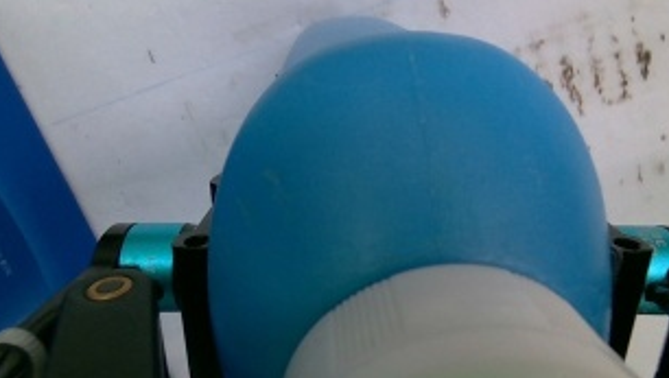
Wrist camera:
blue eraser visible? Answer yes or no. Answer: No
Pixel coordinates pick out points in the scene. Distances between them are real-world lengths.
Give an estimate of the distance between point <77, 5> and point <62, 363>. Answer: 17.9 cm
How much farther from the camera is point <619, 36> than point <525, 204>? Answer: 12.7 cm
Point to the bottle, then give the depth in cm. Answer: <409, 180>, 7.7 cm
